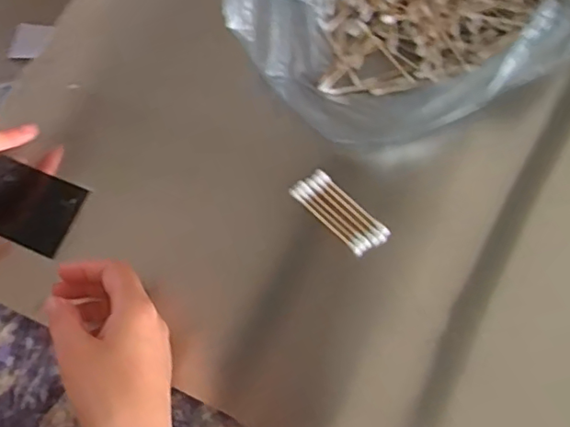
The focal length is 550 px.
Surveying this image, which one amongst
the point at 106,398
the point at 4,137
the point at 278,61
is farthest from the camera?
the point at 278,61

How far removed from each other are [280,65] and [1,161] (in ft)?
0.78

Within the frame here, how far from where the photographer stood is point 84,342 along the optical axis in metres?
0.32

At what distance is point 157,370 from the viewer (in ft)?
1.05

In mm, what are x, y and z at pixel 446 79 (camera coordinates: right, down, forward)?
(134, -111, 457)

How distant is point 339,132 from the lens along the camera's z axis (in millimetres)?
444

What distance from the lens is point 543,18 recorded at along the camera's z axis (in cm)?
39.9

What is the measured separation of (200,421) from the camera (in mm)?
424

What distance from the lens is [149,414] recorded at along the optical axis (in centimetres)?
30.2

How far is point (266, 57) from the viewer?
0.44 meters

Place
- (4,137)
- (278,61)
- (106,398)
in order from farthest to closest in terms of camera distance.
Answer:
(278,61) → (4,137) → (106,398)

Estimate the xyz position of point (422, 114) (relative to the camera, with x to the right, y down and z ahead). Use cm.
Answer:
(10.8, -7.8, 43.4)

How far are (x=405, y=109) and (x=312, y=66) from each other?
0.09 metres

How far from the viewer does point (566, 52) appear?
0.41 metres

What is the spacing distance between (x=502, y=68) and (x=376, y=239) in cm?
16.0

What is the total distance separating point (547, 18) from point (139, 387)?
0.37 metres

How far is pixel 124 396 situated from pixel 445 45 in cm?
37.5

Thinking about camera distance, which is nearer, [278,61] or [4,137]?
[4,137]

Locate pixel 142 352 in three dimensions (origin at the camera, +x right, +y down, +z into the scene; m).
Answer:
(-0.082, 0.080, 0.317)

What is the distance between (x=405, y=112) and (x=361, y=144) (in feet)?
0.15

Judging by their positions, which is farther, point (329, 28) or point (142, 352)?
point (329, 28)

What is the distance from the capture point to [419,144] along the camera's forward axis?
0.47m
